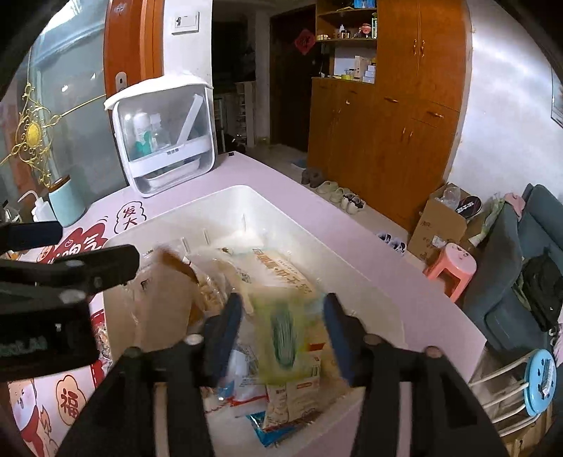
What's the depth of point column 169, row 360 in this frame? A rough figure will do.
=> 6 cm.
Find the distance between point column 185, row 211 and the camera. A rough figure will do.
=> 30 cm.
is point column 457, row 225 behind point column 395, row 219 depth-wise
=> No.
Which one is farther, camera-wise: point column 100, row 219 or point column 448, row 331?
=> Point column 100, row 219.
Give the depth of point column 400, row 185 relative to the camera. A rough figure will do.
=> 149 cm.
